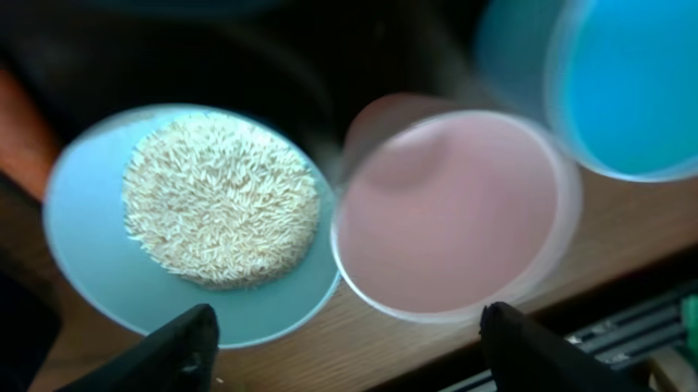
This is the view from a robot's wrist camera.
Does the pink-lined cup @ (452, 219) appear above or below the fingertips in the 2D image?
In the 2D image, the pink-lined cup @ (452, 219) is above the fingertips.
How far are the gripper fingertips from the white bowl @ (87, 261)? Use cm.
roughly 14.0 cm
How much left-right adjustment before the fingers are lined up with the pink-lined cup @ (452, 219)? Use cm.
For the pink-lined cup @ (452, 219): 4.4 cm right.
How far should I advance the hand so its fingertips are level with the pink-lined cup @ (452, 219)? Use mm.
Approx. 62 mm.
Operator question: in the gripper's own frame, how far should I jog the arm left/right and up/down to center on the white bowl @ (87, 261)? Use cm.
Go 12.3 cm left and 2.7 cm down.
